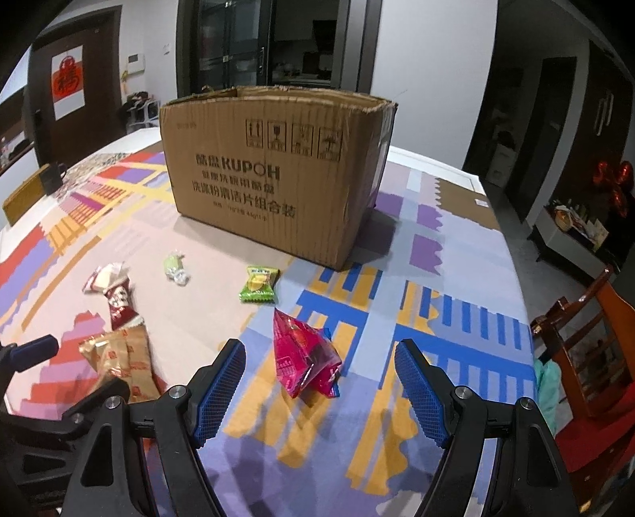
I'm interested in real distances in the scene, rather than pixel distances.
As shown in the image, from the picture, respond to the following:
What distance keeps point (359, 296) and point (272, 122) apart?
0.163m

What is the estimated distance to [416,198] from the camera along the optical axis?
373 mm

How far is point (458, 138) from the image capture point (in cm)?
105.8

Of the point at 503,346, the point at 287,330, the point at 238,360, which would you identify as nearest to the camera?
the point at 238,360

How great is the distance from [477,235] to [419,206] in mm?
101

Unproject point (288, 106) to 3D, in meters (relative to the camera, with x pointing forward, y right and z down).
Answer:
(0.150, -0.020, -0.107)

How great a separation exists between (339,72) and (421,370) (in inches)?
68.22

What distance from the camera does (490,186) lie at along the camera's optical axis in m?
2.570

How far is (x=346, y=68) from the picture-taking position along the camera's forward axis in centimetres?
119.0

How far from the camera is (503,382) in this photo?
15.2 cm

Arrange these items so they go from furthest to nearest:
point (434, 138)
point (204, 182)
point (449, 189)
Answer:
point (434, 138) → point (449, 189) → point (204, 182)

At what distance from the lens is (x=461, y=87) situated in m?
0.871

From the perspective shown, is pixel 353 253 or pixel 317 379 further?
pixel 353 253

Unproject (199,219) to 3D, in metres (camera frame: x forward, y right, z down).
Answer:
(0.281, -0.147, -0.050)

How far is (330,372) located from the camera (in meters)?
0.154

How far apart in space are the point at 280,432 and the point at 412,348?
103 mm

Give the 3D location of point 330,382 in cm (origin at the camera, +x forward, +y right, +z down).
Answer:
(15.3, 0.9, 8.4)

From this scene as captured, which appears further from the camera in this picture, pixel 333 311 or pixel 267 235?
pixel 267 235

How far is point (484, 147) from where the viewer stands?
2547 mm

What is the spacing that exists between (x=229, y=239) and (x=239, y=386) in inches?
6.48

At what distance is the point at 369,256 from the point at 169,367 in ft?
0.713

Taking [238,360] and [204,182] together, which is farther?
[204,182]

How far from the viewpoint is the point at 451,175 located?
0.500 m
